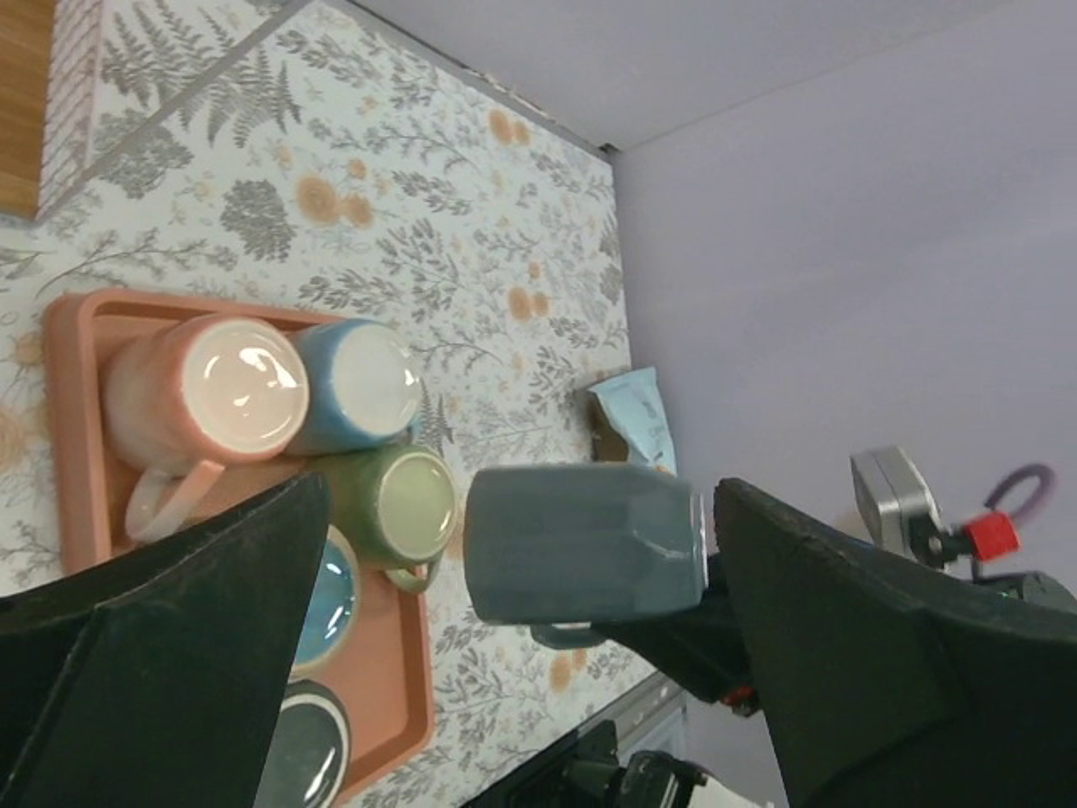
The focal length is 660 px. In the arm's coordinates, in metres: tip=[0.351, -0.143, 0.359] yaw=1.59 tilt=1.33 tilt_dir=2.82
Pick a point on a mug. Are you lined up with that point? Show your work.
Mug: at (207, 394)
Where the gripper would land, going straight down: (5, 543)
Offset right in the picture ≈ 0.040 m
Offset up in the picture ≈ 0.073 m
Picture right, in the arm's axes = (cos(yaw), sin(yaw)) = (cos(1.59), sin(1.59)) = (-0.019, 1.000)
Picture up, in the arm's axes = (-sin(yaw), cos(yaw)) = (-1.000, -0.019)
Move = offset right · picture right + offset up · picture up = 0.040 · (-0.019, 1.000) + 0.073 · (-1.000, -0.019) = (-0.074, 0.039) m
Target = tip + move = (0.351, -0.143) + (-0.074, 0.039) = (0.277, -0.104) m
Length of the move = √((-0.074)² + 0.039²) = 0.084 m
Lined up (within 0.02 m)? 0.084 ≥ 0.02, so no
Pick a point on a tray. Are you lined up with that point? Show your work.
Tray: at (387, 697)
Where the gripper would land, going straight down: (5, 543)
Offset right in the picture ≈ 0.260 m
Offset up in the picture ≈ -0.101 m
Picture right, in the arm's axes = (cos(yaw), sin(yaw)) = (cos(1.59), sin(1.59)) = (-0.019, 1.000)
Picture up, in the arm's axes = (-sin(yaw), cos(yaw)) = (-1.000, -0.019)
Move = offset right · picture right + offset up · picture up = 0.260 · (-0.019, 1.000) + (-0.101) · (-1.000, -0.019) = (0.096, 0.262) m
Target = tip + move = (0.351, -0.143) + (0.096, 0.262) = (0.447, 0.119) m
Length of the move = √(0.096² + 0.262²) = 0.279 m
Lined up (within 0.02 m)? 0.279 ≥ 0.02, so no
